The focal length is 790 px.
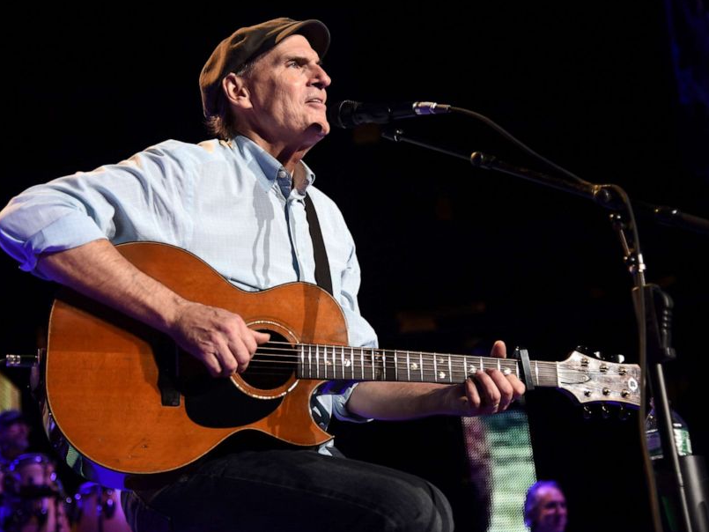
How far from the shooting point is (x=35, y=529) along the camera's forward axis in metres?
7.97

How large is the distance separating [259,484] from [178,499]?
284 mm

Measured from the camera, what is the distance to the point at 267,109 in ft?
11.7

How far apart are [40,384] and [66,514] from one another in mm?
6719

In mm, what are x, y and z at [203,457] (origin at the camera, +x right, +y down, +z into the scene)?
(-498, 630, 2577)

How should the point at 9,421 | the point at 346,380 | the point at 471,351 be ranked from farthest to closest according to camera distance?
the point at 471,351 > the point at 9,421 > the point at 346,380

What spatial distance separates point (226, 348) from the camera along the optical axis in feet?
8.14

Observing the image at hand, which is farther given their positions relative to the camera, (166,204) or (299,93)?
(299,93)

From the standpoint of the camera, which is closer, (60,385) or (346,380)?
(60,385)

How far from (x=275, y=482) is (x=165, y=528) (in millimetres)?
441

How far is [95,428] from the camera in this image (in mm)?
2429

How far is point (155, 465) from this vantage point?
8.17 ft

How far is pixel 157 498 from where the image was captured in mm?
2591

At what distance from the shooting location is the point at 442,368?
10.4ft

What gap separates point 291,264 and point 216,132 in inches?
35.8

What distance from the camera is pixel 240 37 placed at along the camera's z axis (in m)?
3.70

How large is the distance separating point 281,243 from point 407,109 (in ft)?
2.44

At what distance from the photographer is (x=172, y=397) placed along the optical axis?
8.37 feet

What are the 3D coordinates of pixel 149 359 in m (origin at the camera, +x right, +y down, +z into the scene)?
(-0.68, 0.31, 2.57)

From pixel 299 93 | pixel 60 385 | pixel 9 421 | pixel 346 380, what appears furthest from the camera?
pixel 9 421

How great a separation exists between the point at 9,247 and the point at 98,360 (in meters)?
0.54

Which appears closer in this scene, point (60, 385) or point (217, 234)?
point (60, 385)

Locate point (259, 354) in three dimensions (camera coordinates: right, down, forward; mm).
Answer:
(-332, 308, 2735)
